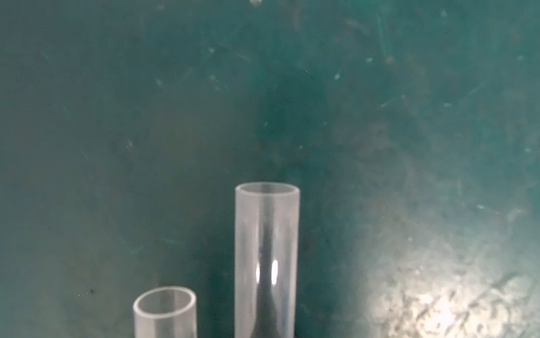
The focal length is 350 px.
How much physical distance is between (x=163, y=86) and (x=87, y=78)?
0.019 m

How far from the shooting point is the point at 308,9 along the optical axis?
3.15 inches

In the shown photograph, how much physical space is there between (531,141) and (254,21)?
0.223ft

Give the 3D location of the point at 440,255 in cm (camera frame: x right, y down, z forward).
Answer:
(4.1, 1.9, 8.5)

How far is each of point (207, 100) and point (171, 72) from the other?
1.0 centimetres

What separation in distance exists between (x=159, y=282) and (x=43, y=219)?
3.3 centimetres

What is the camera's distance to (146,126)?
85 millimetres

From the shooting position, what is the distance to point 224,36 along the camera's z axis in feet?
0.267

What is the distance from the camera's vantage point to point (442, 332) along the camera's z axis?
0.088m

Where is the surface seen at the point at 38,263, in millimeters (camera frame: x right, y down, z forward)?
(-60, 23, 90)

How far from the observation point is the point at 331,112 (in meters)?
0.082

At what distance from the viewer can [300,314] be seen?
8.9 cm

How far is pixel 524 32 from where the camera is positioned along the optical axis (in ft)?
0.258

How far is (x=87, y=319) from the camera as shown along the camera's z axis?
92 millimetres

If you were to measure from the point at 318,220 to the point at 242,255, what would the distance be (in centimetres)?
2.0

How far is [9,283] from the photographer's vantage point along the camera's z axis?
91 millimetres

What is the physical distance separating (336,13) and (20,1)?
74 millimetres

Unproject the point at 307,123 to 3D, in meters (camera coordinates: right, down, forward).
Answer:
(0.009, -0.010, 0.083)
